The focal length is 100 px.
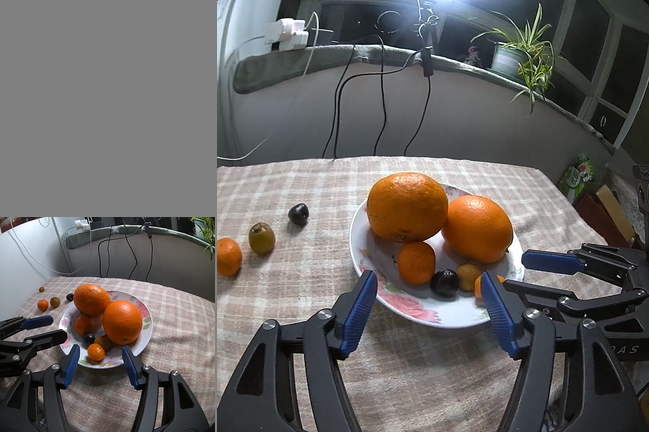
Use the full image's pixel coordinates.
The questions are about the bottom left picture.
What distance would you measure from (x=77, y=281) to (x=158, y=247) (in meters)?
0.355

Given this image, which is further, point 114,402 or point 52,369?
point 114,402

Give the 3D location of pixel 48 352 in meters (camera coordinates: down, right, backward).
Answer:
(0.062, -0.127, -0.189)

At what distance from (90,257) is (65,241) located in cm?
19.7

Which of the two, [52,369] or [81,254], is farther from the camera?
[81,254]

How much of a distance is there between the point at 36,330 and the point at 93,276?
0.433 meters

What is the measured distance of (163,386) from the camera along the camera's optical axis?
0.065 metres

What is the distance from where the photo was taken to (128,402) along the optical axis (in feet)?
0.382

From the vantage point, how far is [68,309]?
216 millimetres

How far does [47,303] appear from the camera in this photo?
27.9 centimetres

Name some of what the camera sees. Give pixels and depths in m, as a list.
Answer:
- small orange mandarin (95, 351): 0.136 m

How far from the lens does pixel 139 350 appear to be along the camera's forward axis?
13.9 centimetres

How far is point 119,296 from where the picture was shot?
0.227 m

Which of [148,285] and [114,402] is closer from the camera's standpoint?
[114,402]

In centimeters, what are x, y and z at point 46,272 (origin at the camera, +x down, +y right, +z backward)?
(-28.6, -32.9, -43.1)

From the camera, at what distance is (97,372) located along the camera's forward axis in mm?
154

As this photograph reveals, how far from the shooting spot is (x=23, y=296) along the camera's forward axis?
1.171 ft

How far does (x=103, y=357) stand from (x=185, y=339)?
167 millimetres
